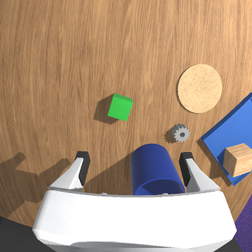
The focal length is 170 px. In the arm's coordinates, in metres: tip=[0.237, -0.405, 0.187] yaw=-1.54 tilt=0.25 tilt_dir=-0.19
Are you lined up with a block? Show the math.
Block: at (120, 107)
Spot straight below the gripper: (129, 107)
Error right in the image ≈ -0.016 m
Error up in the image ≈ 0.008 m
Image right, in the arm's axes = (cos(yaw), sin(yaw)) = (cos(-1.54), sin(-1.54)) = (0.031, -1.000)
Image up, in the arm's axes = (-sin(yaw), cos(yaw)) = (1.000, 0.031)
Move = error right × image right + error up × image up = -0.016 × (0.031, -1.000) + 0.008 × (1.000, 0.031) = (0.008, 0.016) m
New position = tip + move = (0.237, -0.405) + (0.008, 0.016) = (0.245, -0.389) m
Length of the move = √(0.008² + 0.016²) = 0.018 m
Lined up (within 0.02 m)? 0.018 < 0.02, so yes
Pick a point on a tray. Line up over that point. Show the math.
Tray: at (240, 133)
Spot straight below the gripper: (129, 107)
Error right in the image ≈ 0.246 m
Error up in the image ≈ -0.062 m
Image right, in the arm's axes = (cos(yaw), sin(yaw)) = (cos(-1.54), sin(-1.54)) = (0.031, -1.000)
Image up, in the arm's axes = (-sin(yaw), cos(yaw)) = (1.000, 0.031)
Move = error right × image right + error up × image up = 0.246 × (0.031, -1.000) + (-0.062) × (1.000, 0.031) = (-0.054, -0.248) m
New position = tip + move = (0.237, -0.405) + (-0.054, -0.248) = (0.183, -0.653) m
Length of the move = √((-0.054)² + (-0.248)²) = 0.254 m
Lined up before the move (within 0.02 m)? 0.254 ≥ 0.02, so no
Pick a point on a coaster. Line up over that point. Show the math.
Coaster: at (199, 88)
Spot straight below the gripper: (129, 107)
Error right in the image ≈ 0.127 m
Error up in the image ≈ 0.035 m
Image right, in the arm's axes = (cos(yaw), sin(yaw)) = (cos(-1.54), sin(-1.54)) = (0.031, -1.000)
Image up, in the arm's axes = (-sin(yaw), cos(yaw)) = (1.000, 0.031)
Move = error right × image right + error up × image up = 0.127 × (0.031, -1.000) + 0.035 × (1.000, 0.031) = (0.039, -0.126) m
New position = tip + move = (0.237, -0.405) + (0.039, -0.126) = (0.276, -0.531) m
Length of the move = √(0.039² + (-0.126)²) = 0.132 m
Lined up before the move (within 0.02 m)? 0.132 ≥ 0.02, so no
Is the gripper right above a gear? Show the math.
Gear: at (179, 130)
Spot straight below the gripper: (129, 107)
Error right in the image ≈ 0.087 m
Error up in the image ≈ -0.039 m
Image right, in the arm's axes = (cos(yaw), sin(yaw)) = (cos(-1.54), sin(-1.54)) = (0.031, -1.000)
Image up, in the arm's axes = (-sin(yaw), cos(yaw)) = (1.000, 0.031)
Move = error right × image right + error up × image up = 0.087 × (0.031, -1.000) + (-0.039) × (1.000, 0.031) = (-0.036, -0.088) m
New position = tip + move = (0.237, -0.405) + (-0.036, -0.088) = (0.201, -0.493) m
Length of the move = √((-0.036)² + (-0.088)²) = 0.095 m
Lined up (within 0.02 m)? 0.095 ≥ 0.02, so no
